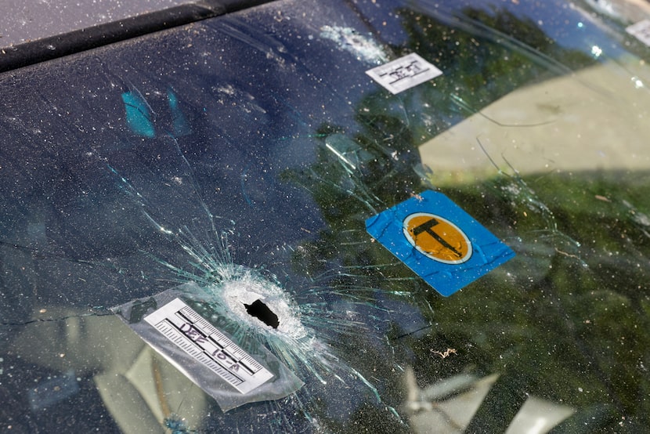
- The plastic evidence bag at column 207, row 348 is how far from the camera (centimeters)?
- 45.6cm
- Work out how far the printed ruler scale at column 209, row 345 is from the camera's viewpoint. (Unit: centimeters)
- 45.7cm
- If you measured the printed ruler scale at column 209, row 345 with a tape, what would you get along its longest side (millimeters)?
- 52mm
